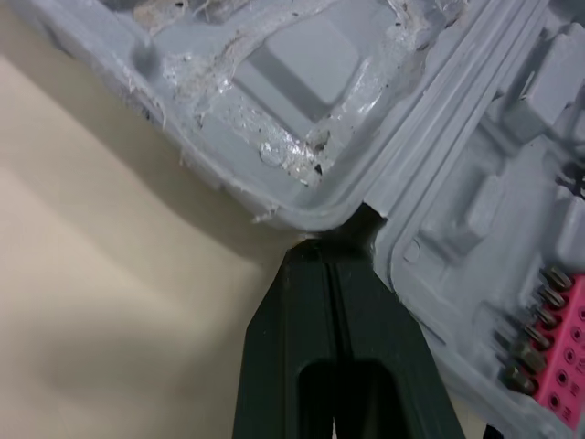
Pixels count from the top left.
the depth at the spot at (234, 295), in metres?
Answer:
~0.087m.
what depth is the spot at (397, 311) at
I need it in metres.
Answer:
~0.065m.
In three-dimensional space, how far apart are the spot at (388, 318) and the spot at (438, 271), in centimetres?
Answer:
~4.5cm.
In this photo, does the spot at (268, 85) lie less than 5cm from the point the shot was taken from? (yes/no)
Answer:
No.
